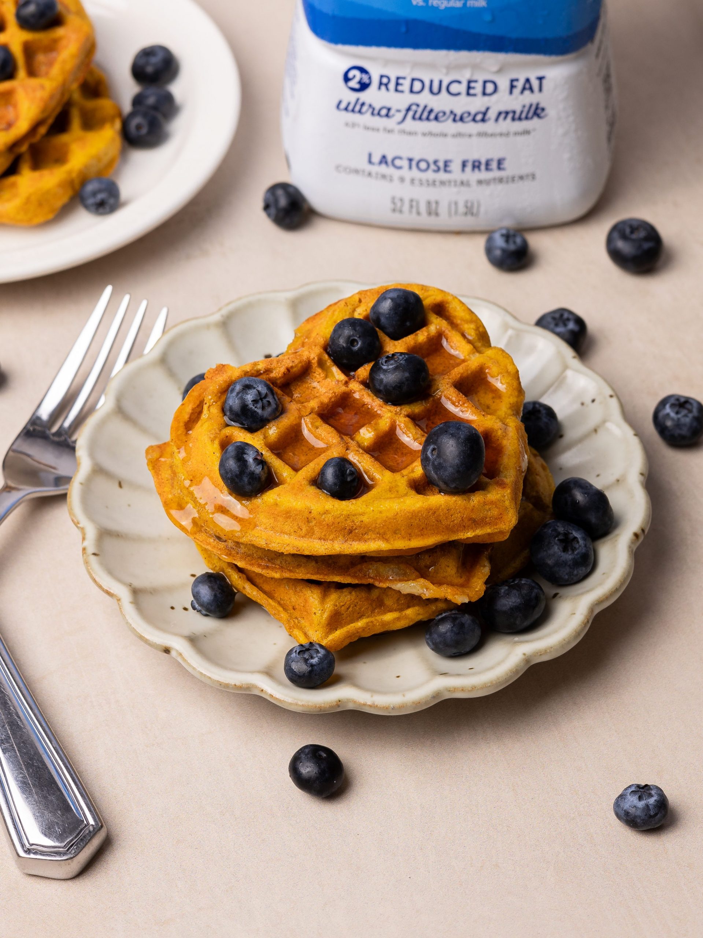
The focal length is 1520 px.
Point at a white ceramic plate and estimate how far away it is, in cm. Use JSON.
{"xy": [251, 633], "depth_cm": 41.8}
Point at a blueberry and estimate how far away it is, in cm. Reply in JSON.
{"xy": [453, 456], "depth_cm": 38.3}
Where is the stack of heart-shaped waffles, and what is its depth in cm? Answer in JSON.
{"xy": [395, 492], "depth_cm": 39.1}
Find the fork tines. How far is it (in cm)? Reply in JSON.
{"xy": [80, 354], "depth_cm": 49.5}
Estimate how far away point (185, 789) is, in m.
0.407
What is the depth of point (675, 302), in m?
0.535
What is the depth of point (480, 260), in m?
0.552
